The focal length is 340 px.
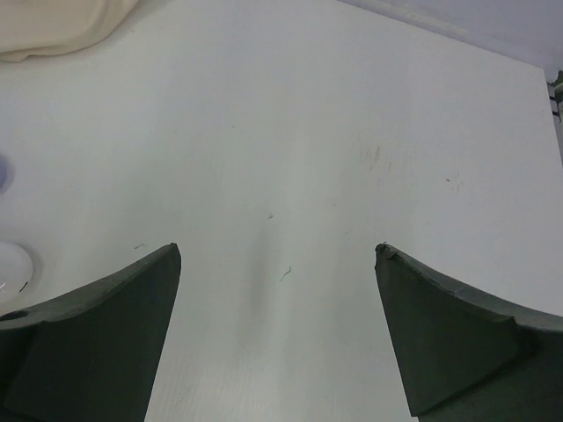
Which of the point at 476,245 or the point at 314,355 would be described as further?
the point at 476,245

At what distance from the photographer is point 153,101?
355 millimetres

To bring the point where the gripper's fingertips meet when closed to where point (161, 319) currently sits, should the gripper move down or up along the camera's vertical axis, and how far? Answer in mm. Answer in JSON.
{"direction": "down", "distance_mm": 23}

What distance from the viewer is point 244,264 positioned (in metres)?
0.321

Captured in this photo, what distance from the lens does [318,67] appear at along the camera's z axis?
42.4 centimetres

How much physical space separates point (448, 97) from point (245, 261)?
0.356 metres

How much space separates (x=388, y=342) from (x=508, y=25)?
0.470 m

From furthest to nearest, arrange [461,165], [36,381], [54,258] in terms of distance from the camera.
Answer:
[461,165]
[54,258]
[36,381]

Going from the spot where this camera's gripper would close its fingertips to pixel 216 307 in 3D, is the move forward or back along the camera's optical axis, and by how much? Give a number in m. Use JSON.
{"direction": "forward", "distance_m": 0.153}

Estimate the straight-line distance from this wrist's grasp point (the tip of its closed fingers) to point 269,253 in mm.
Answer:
182

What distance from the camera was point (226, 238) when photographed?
0.325 m

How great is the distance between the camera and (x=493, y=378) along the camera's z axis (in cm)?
6.8

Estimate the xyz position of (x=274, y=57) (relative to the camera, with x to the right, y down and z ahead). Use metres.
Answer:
(-0.008, -0.187, 0.414)

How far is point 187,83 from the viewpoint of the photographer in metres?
0.372

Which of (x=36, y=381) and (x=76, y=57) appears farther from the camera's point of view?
(x=76, y=57)

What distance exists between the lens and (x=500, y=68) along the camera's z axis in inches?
20.00

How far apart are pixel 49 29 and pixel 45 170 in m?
0.139

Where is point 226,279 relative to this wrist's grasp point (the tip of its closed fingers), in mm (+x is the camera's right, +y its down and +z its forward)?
(-48, 44, 163)

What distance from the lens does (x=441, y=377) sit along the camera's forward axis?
9.0cm

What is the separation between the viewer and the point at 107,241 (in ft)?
0.982

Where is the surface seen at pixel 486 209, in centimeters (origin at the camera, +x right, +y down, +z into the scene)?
(24.7, -0.3, 41.0)

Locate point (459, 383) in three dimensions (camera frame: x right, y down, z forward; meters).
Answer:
(0.042, 0.041, 0.081)

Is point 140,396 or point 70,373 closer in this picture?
point 70,373

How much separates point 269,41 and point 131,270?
15.21 inches

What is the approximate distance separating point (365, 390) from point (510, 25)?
519 mm

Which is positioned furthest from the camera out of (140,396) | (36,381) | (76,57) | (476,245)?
(476,245)

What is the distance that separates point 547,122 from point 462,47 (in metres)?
0.164
